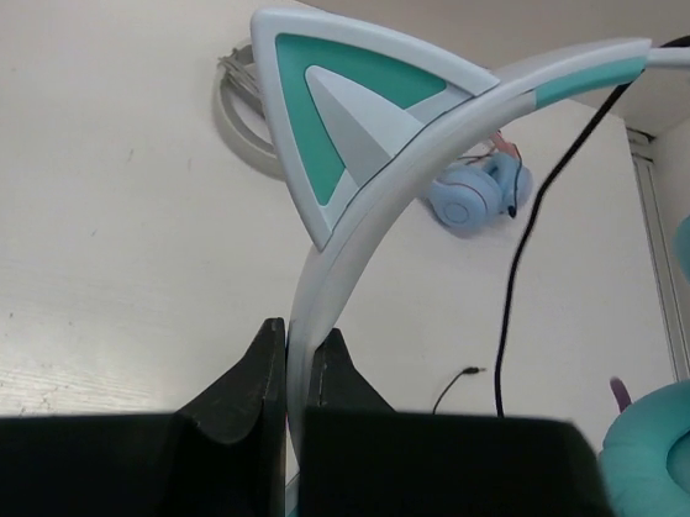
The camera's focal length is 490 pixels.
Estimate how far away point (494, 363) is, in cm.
61.0
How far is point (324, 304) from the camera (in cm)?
11.6
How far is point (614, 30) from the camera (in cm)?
71.7
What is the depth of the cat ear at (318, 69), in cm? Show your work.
True size ≈ 3.9 cm
Opposite edges: (263, 10), (398, 153)
Apparent size = √((398 - 263)² + (153 - 10)²) = 197 px
Depth = focal length × true size / apparent size = 490 × 3.9 / 197 = 9.7 cm
